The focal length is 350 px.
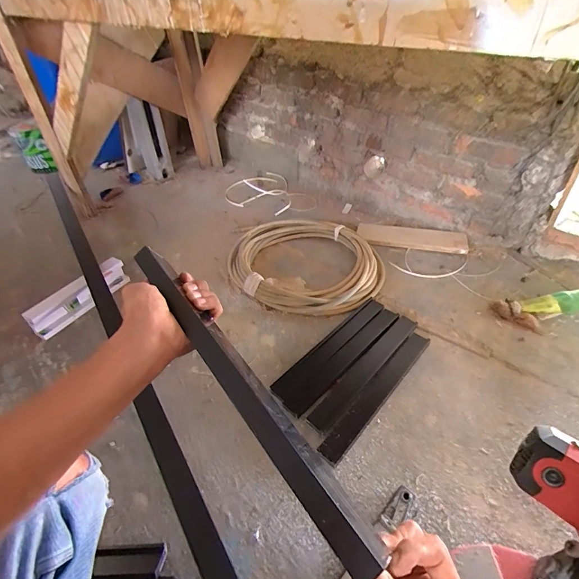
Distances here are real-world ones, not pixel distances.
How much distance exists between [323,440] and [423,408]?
228 millimetres

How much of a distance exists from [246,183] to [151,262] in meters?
1.146

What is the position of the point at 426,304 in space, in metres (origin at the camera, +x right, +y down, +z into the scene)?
(0.372, 0.040, 0.946)

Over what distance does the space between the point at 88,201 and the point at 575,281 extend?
1.704 metres

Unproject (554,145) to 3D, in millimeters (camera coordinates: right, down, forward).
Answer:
(685, -372, 895)

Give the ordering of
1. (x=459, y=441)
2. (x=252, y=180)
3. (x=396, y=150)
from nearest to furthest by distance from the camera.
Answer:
(x=459, y=441) < (x=396, y=150) < (x=252, y=180)

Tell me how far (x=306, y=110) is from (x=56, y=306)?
1033 millimetres

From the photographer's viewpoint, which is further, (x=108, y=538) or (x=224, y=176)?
(x=224, y=176)

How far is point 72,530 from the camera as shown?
0.339 metres

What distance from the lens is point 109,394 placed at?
1.016ft

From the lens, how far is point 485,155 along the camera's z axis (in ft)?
3.332

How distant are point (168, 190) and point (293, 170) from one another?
535mm

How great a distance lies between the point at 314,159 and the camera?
55.54 inches

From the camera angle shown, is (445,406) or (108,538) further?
(445,406)

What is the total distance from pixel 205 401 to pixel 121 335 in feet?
1.528

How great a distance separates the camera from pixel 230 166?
1.619m

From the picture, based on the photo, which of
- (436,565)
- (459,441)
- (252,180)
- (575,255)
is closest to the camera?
(436,565)

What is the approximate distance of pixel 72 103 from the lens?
0.924m

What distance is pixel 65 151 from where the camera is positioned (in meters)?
1.168

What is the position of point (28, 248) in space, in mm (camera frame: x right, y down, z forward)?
(-906, -144, 1230)

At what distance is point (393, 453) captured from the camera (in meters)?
0.659

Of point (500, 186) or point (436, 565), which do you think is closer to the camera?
point (436, 565)

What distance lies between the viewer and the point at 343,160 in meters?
1.328
